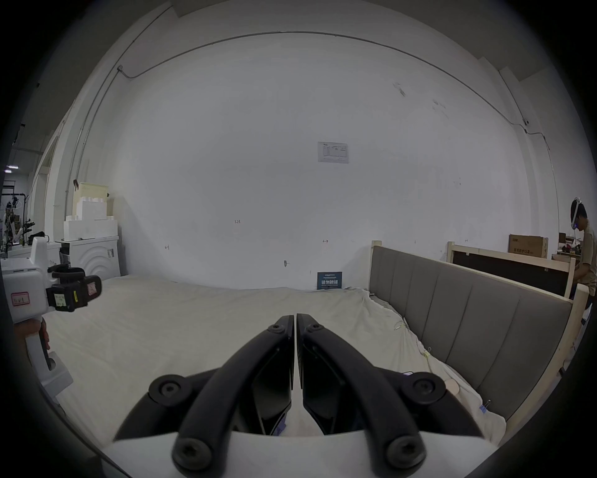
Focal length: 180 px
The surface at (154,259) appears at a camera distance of 118.9 cm.
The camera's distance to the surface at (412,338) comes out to 48.1 cm.
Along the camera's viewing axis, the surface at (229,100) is 110.6 cm out.
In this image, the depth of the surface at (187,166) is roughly 114.3 cm.
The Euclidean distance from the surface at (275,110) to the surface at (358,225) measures 108.5 cm.
